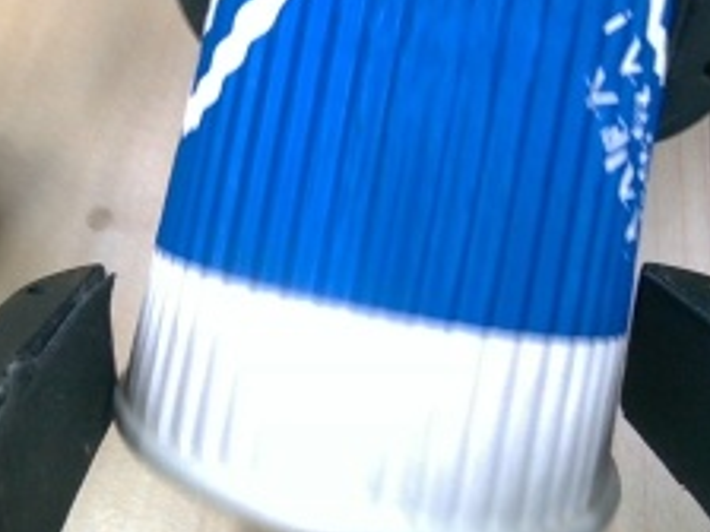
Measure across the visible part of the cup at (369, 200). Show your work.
Actual size ~ 5.6 cm
Opposite edges: (171, 178), (637, 230)
Size in the image = sqrt((637 - 171)**2 + (230 - 178)**2) = 469 px
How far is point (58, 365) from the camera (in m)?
0.078
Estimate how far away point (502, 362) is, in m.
0.074
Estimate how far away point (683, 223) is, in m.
0.172
